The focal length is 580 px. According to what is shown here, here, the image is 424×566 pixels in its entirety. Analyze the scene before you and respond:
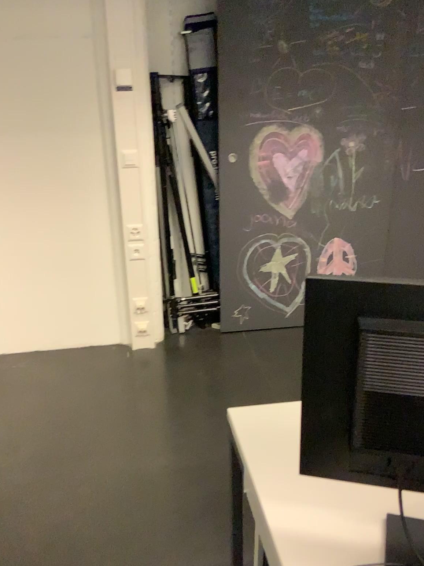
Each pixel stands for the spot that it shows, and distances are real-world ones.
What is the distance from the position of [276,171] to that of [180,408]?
1.43m

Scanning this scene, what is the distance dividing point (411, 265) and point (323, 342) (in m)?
2.99

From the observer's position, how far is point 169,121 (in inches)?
135

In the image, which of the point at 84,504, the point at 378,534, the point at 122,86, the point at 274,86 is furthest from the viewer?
the point at 274,86

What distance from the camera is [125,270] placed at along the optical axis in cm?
326

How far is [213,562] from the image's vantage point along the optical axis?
1.88m

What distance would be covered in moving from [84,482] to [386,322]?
1785 millimetres

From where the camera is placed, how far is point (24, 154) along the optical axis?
120 inches

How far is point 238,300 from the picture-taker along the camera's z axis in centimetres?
357

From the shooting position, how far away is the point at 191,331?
3.60 meters

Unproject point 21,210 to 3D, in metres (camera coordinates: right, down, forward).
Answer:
(-1.02, -0.39, 3.13)

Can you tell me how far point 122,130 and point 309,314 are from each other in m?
2.37

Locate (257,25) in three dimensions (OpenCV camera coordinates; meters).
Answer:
(0.24, -1.32, 3.04)

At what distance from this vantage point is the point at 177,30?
327 centimetres

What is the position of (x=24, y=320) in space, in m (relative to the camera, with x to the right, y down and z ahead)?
(-1.08, 0.21, 3.34)

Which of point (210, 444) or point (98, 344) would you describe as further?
point (98, 344)

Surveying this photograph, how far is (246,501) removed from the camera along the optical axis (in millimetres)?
1229

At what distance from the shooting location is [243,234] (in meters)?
3.42

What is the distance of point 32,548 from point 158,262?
1888 mm

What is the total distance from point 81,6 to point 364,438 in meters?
2.65

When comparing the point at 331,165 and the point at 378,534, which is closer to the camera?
the point at 378,534

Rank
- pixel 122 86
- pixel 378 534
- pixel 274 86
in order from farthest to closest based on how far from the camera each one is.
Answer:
pixel 274 86, pixel 122 86, pixel 378 534

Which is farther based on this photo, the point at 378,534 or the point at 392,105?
the point at 392,105
